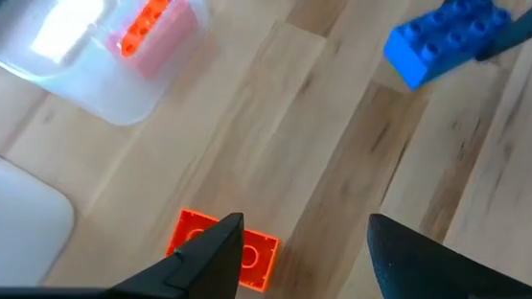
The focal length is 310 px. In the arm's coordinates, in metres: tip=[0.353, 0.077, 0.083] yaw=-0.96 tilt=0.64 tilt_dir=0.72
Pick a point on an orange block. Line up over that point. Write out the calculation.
Orange block: pixel (260, 261)
Spot straight below the gripper: (311, 246)
Offset right in the picture ~ -0.031 m
Offset up in the picture ~ -0.009 m
Picture right, in the arm's axes = (cos(yaw), sin(yaw)) = (cos(-0.96), sin(-0.96)) = (0.574, -0.819)
Picture up, in the arm's axes = (-sin(yaw), cos(yaw)) = (0.819, 0.574)
Move = offset right * picture right + offset up * picture up = -0.031 * (0.574, -0.819) + (-0.009) * (0.819, 0.574) = (-0.025, 0.020) m
Goal = tip + move = (0.353, 0.077) + (-0.025, 0.020) = (0.328, 0.097) m
Length of the move = sqrt((-0.025)**2 + 0.020**2) = 0.032 m
Lined up already (within 0.02 m)? 0.032 >= 0.02, so no
